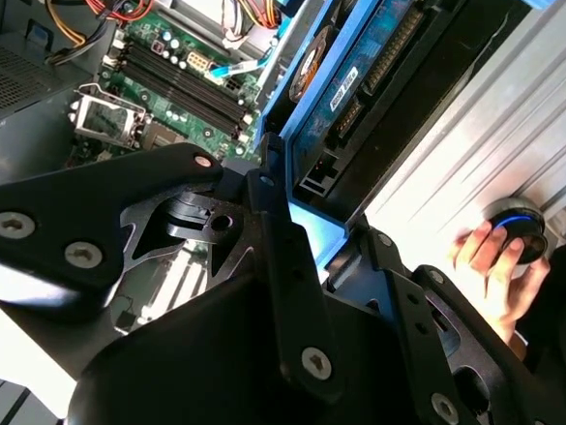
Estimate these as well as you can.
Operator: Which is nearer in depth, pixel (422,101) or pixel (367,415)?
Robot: Pixel (367,415).
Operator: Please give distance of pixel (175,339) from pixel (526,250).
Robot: 45.3 cm.
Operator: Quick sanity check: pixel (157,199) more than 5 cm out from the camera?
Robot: Yes.
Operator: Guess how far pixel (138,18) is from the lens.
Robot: 35.6 cm.
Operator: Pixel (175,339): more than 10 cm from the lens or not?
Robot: No.
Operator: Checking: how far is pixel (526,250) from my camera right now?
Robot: 41.7 cm.
